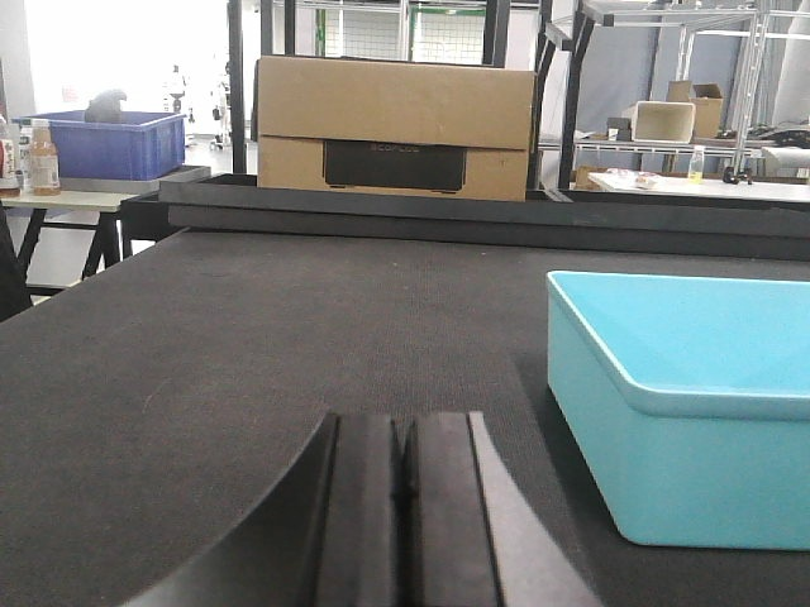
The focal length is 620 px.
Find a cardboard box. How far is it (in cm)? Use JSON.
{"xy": [395, 125], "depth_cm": 107.4}
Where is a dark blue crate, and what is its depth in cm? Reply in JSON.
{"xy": [113, 142], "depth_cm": 177.6}
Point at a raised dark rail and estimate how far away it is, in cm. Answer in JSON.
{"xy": [508, 209], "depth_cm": 105.7}
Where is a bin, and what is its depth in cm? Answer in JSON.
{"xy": [691, 392], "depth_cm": 32.0}
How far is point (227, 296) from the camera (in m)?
0.750
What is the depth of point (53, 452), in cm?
42.1
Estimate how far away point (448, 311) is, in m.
0.722
